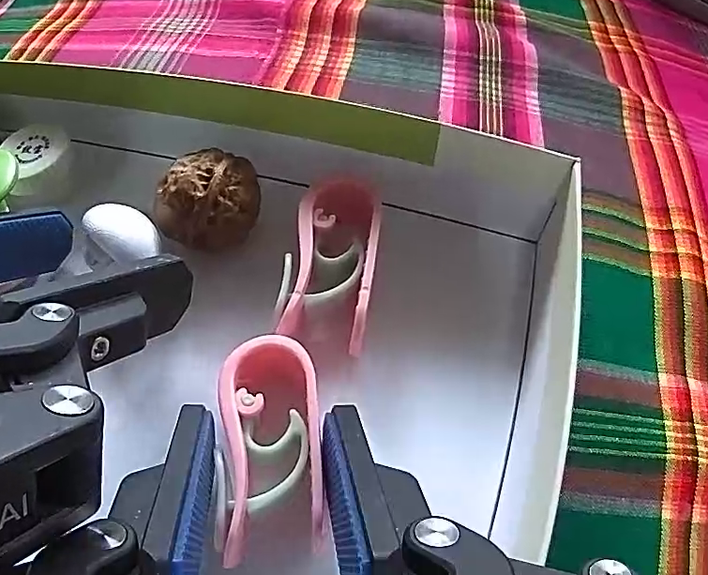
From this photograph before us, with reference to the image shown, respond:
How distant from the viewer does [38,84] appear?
6.49 inches

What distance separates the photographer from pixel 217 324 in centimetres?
14.8

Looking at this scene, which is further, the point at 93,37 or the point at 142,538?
the point at 93,37

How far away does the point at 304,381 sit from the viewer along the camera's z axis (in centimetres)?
12.3

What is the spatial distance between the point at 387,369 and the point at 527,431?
0.126ft

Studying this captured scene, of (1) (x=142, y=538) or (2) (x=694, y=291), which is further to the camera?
(2) (x=694, y=291)

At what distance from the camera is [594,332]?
155 millimetres

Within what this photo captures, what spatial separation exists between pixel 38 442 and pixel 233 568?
0.074m

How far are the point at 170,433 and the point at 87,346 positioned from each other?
44 millimetres

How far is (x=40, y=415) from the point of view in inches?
2.46

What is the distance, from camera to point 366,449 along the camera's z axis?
0.100 metres

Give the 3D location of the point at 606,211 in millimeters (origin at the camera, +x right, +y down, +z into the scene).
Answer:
(85, -25, 180)

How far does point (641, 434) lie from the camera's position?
137mm

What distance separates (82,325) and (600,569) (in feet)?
0.311

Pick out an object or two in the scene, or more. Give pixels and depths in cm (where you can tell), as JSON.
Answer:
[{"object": "pink clip", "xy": [271, 444], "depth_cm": 11.7}, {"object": "white box", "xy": [533, 307]}]

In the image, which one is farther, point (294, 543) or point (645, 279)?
point (645, 279)

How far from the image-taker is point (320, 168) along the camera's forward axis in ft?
0.542

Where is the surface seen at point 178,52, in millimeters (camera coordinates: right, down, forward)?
(-70, -98, 217)
